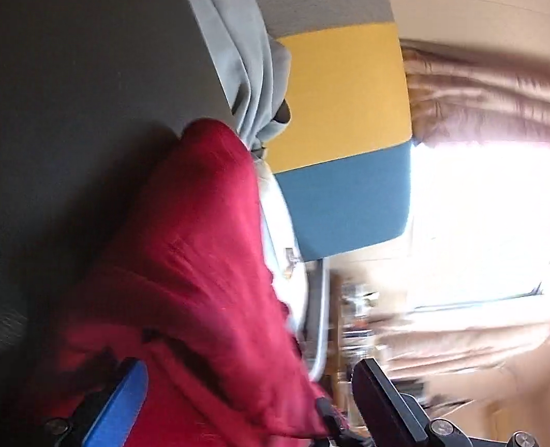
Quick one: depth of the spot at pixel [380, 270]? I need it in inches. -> 60.7 inches.
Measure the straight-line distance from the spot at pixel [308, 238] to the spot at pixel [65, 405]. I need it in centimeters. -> 99.3 centimeters.
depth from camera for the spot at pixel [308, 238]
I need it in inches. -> 41.7 inches.
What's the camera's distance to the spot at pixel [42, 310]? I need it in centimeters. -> 9.3 centimeters.
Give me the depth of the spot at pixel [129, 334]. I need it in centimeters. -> 11.7 centimeters.
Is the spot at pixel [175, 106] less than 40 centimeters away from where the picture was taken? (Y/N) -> Y.
